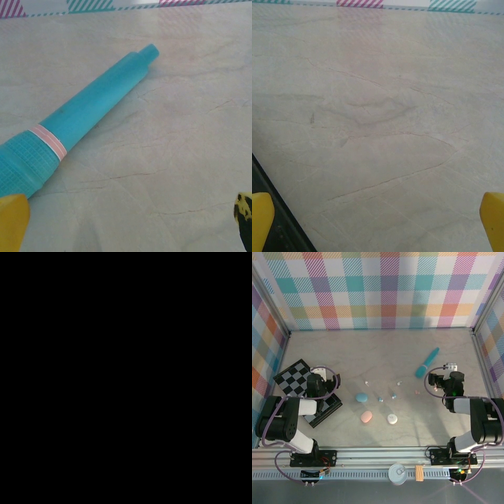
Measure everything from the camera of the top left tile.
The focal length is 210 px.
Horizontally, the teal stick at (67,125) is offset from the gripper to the left.
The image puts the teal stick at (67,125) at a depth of 17 cm.
